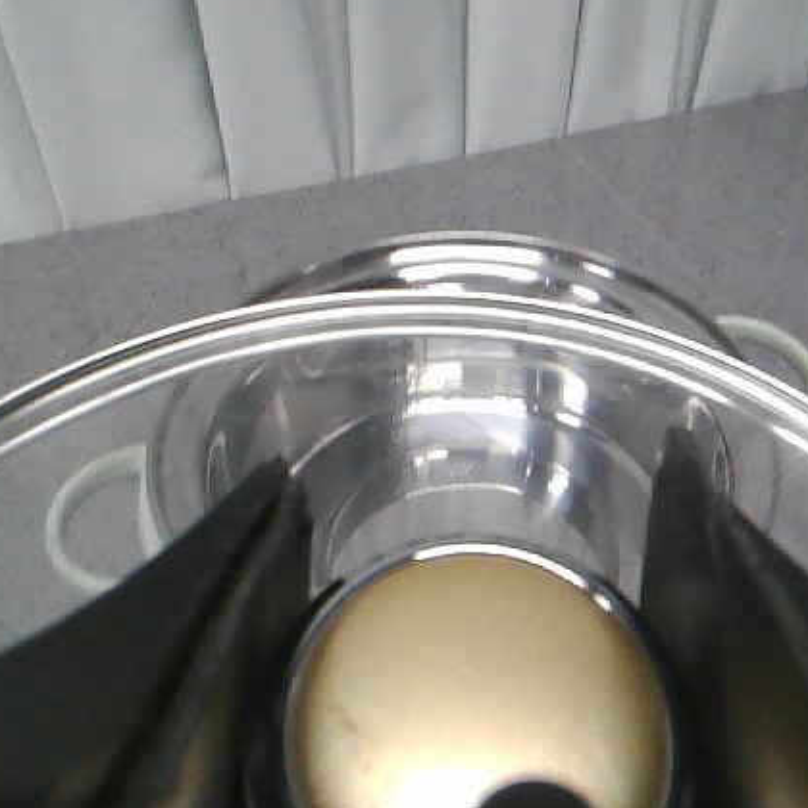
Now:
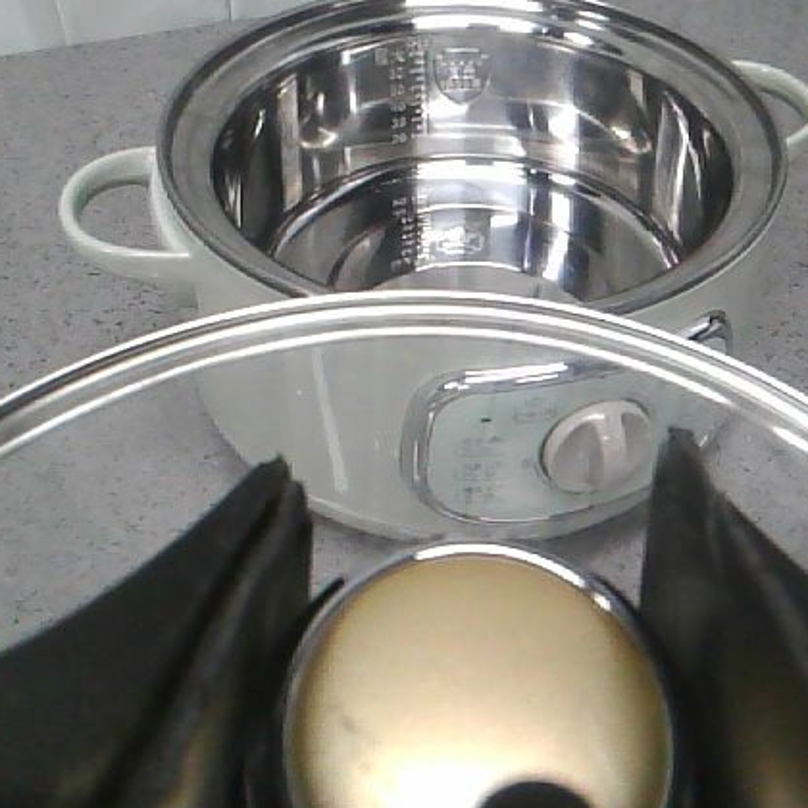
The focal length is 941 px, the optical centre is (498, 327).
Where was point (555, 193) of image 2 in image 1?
[554, 432]
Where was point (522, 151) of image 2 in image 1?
[521, 387]
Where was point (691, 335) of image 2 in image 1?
hidden
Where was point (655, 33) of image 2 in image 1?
[655, 291]
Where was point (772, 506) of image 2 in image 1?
hidden
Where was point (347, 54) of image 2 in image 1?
hidden
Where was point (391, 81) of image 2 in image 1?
hidden
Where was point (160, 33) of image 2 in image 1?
[160, 216]
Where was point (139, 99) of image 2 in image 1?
[137, 294]
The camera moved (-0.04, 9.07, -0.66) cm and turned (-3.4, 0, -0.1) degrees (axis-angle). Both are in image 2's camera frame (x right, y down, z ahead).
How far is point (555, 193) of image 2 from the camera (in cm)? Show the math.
Same point in image 1: (554, 432)
Lens distortion: small
Without the rotation = (554, 432) rotated by (3.4, 0, 0.1) degrees = (554, 376)
Disparity in y = 376 - 193 = 183 px
Pixels from centre = 376 - 327 = 49 px
Depth = (focal length × move down - pixels from centre × move ahead) / disparity = (941 × 9.07 - 49 × (-0.66)) / 183 = (8534.87 - (-32.34)) / 183 = 8567.21 / 183 = 46.8 cm
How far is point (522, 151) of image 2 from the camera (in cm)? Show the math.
Same point in image 1: (521, 387)
Lens distortion: small
Without the rotation = (521, 387) rotated by (3.4, 0, 0.1) degrees = (521, 331)
Disparity in y = 331 - 151 = 180 px
Pixels from centre = 331 - 327 = 4 px
Depth = (focal length × move down - pixels from centre × move ahead) / disparity = (941 × 9.07 - 4 × (-0.66)) / 180 = (8534.87 - (-2.64)) / 180 = 8537.51 / 180 = 47.4 cm
